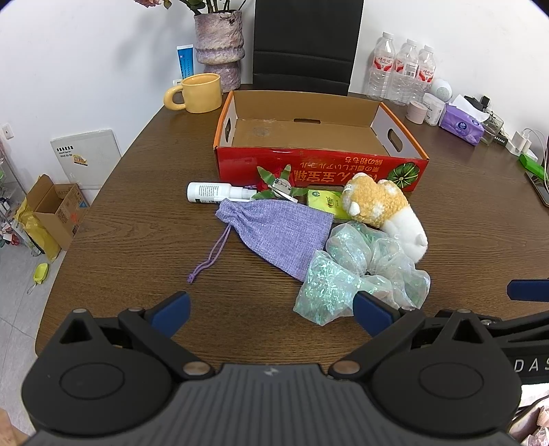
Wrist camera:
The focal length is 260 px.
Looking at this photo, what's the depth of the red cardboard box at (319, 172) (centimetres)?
36.3
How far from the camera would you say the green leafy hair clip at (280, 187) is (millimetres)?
340
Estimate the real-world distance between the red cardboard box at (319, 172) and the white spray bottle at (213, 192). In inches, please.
6.1
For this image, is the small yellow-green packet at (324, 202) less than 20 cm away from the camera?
Nope
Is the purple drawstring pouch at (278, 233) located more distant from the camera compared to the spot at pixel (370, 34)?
Nope
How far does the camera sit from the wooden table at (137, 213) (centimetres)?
34.8
